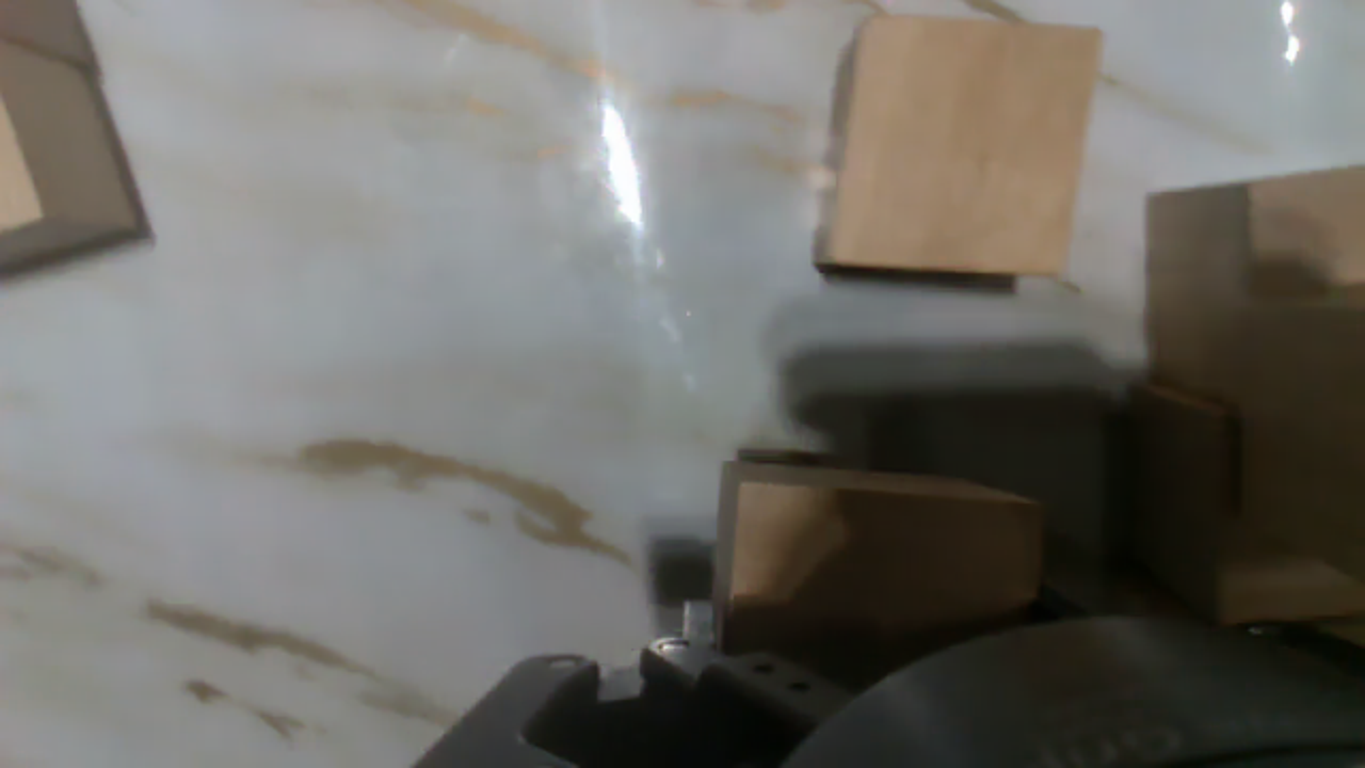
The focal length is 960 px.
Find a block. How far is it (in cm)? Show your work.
Position in the image: (973, 88)
Edge pixels: (845, 129), (1080, 167)
Span in pixels = √((1080 - 845)² + (167 - 129)²) = 238 px
Actual span ≈ 5.8 cm
Depth = focal length · actual span / span in pixels = 960 · 5.8 / 238 = 23.4 cm
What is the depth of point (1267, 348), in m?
0.23
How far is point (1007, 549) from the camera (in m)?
0.18
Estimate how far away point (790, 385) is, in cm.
30.1
